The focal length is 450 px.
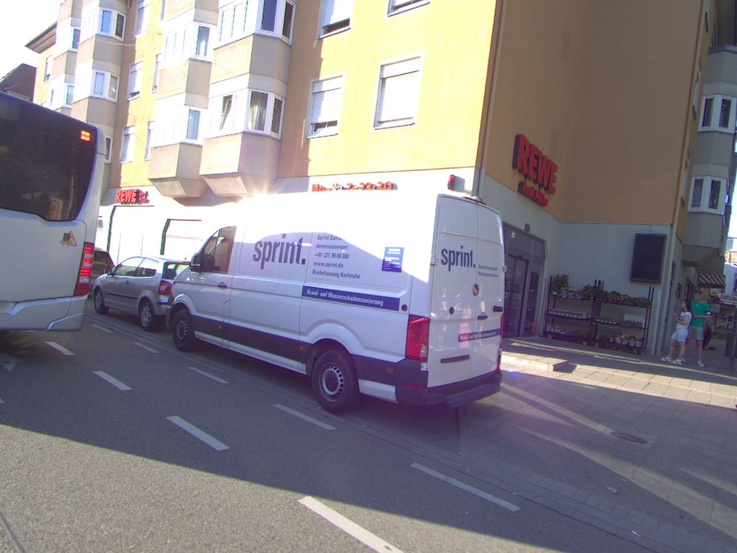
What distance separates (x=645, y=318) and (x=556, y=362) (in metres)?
5.80

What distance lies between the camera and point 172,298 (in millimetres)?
7972

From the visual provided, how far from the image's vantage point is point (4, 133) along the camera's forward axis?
5184 millimetres

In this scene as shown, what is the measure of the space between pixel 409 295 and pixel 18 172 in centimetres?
470

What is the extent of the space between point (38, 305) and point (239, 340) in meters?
2.43

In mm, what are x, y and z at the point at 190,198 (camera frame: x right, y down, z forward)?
(-6505, -2731, 16734)

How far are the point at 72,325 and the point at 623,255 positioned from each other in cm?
1390

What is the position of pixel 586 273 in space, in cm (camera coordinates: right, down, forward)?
(685, -8, 1423)

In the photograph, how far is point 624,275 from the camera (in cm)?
1358

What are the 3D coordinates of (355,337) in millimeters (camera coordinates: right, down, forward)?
(-147, 649, 5038)

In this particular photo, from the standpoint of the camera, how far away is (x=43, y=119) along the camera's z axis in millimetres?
5492

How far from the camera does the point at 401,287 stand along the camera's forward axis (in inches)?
187

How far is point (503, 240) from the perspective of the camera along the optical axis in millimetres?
5696

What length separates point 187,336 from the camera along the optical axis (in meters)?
7.54

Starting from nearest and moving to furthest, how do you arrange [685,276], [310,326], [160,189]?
[310,326] < [160,189] < [685,276]

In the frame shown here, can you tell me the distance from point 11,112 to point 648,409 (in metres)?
8.89

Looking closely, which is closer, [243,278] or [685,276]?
[243,278]

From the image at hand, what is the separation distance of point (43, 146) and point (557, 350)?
10775mm

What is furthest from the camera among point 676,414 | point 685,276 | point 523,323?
point 685,276

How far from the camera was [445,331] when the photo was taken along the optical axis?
15.5ft

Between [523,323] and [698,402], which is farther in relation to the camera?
[523,323]

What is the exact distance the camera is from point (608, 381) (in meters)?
8.00
